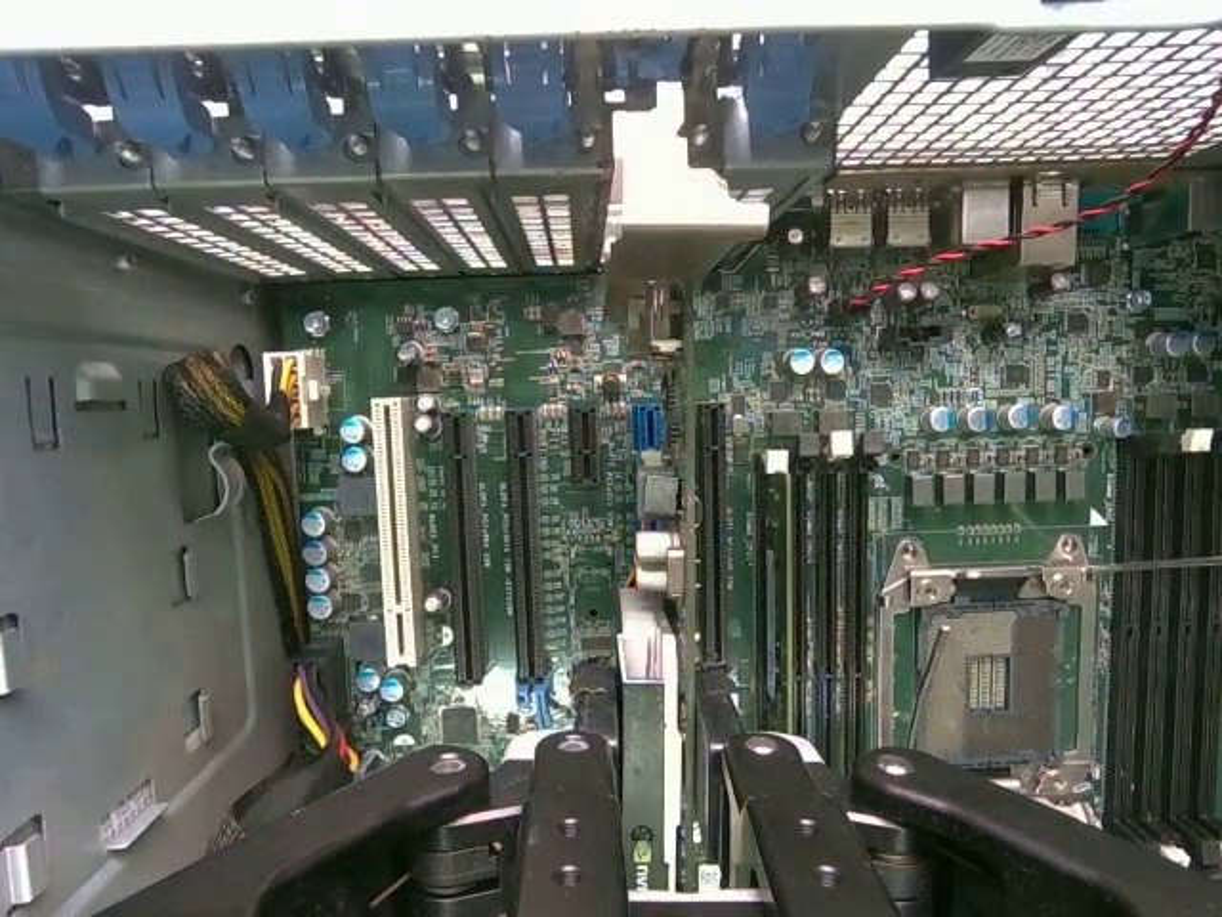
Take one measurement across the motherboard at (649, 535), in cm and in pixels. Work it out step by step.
Real size ≈ 27.4 cm
Endpoints: (307, 549), (1121, 517)
Size in the image = √((1121 - 307)² + (549 - 517)²) = 815 px
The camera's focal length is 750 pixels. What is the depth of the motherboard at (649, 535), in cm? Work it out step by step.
Distance = focal length · real size / size in the image = 750 · 27.4 / 815 = 25.2 cm
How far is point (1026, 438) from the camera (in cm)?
25.2
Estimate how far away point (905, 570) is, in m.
0.254
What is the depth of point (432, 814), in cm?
9.3
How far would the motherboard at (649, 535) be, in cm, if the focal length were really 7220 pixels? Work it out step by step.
Distance = focal length · real size / size in the image = 7220 · 27.4 / 815 = 242.7 cm
